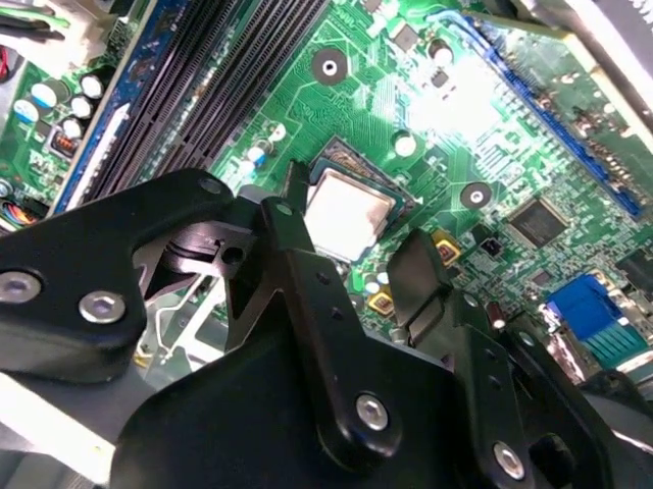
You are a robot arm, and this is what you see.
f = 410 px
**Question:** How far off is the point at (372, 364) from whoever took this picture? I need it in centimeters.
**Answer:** Its depth is about 7 cm.

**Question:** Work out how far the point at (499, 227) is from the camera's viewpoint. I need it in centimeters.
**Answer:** Estimated at 17 cm.

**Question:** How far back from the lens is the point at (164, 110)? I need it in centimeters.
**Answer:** About 14 cm from the camera.

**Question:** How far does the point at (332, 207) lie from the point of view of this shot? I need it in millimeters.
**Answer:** Its depth is about 158 mm.

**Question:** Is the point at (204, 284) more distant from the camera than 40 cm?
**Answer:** no

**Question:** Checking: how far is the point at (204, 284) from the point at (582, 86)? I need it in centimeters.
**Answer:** I'd say 15 cm.

